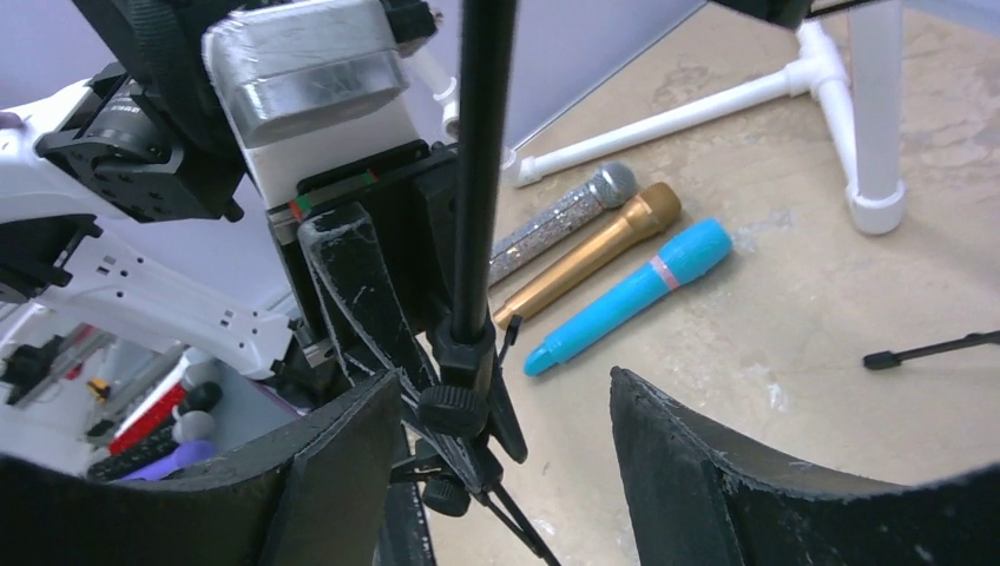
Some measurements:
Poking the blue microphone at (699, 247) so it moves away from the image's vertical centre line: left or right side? left
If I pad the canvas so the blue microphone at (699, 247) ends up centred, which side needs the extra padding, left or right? right
